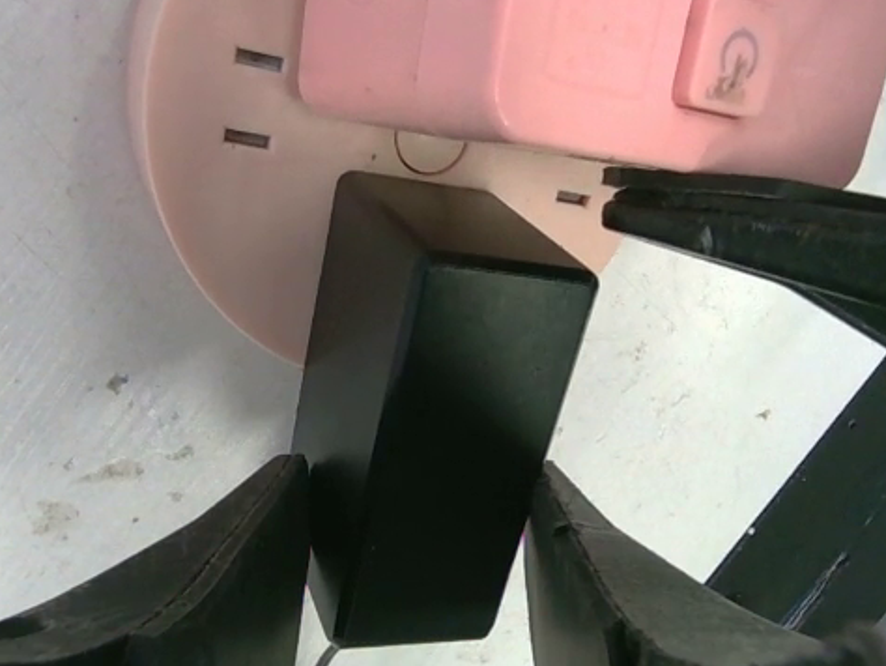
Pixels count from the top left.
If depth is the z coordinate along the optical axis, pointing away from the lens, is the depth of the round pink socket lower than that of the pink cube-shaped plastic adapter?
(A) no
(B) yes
(A) no

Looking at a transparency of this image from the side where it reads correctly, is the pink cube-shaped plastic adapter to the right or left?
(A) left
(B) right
(B) right

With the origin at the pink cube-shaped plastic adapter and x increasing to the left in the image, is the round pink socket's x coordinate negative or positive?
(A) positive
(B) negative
(A) positive

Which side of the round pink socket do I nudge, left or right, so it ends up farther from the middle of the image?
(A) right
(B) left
(A) right

